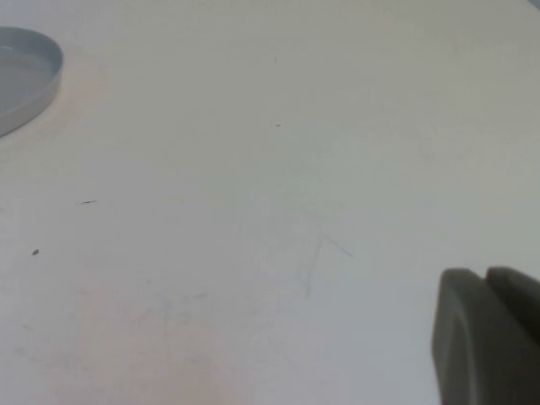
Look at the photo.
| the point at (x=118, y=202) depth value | 37.4 centimeters |
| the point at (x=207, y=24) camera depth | 57.9 centimeters |
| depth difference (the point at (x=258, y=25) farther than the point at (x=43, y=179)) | 18.2 centimeters |
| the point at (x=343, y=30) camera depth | 56.5 centimeters |
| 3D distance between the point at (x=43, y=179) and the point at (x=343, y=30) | 31.7 centimeters |
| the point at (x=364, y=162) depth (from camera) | 40.4 centimeters |
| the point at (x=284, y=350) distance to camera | 28.8 centimeters |
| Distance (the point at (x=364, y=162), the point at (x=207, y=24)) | 26.1 centimeters |
